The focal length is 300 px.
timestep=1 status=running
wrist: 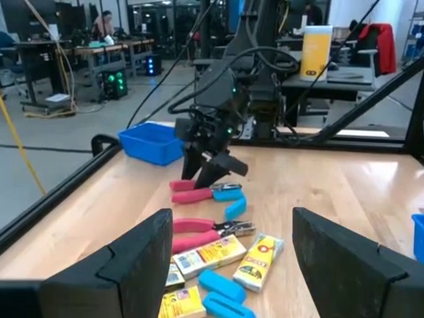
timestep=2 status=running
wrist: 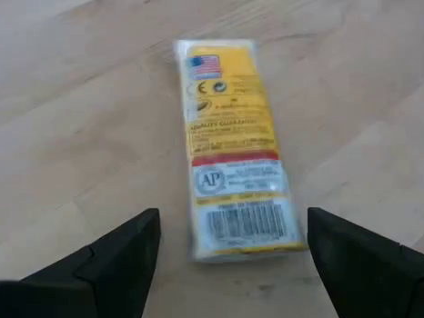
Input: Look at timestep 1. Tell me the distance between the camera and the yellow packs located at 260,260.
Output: The yellow packs located at 260,260 sit about 0.370 m away.
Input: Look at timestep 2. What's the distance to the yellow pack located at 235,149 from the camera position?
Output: It's roughly 0.101 m from the lens.
